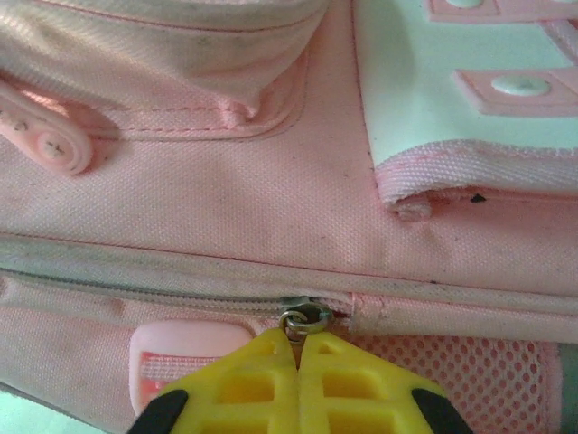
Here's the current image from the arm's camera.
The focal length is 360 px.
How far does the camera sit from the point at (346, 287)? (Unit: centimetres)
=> 9.5 cm from the camera.
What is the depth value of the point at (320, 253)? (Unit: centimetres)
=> Somewhere near 9.6 cm.
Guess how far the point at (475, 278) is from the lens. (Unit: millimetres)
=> 92 mm.
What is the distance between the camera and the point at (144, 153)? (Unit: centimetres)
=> Approximately 10.4 cm.
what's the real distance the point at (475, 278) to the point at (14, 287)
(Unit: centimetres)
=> ~12.8 cm
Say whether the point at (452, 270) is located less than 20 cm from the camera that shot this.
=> Yep
